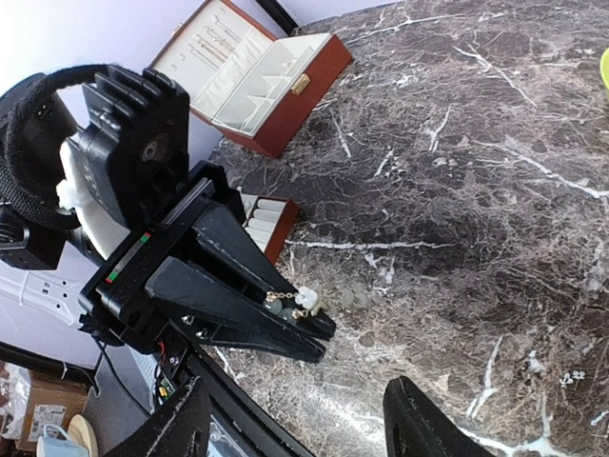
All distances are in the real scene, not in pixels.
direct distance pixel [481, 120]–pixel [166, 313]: 355 mm
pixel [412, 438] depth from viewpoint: 72 mm
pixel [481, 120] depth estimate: 309 mm
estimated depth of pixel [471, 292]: 251 mm
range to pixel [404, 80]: 408 mm
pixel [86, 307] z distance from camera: 117 mm
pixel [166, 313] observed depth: 132 mm
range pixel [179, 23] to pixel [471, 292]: 732 mm
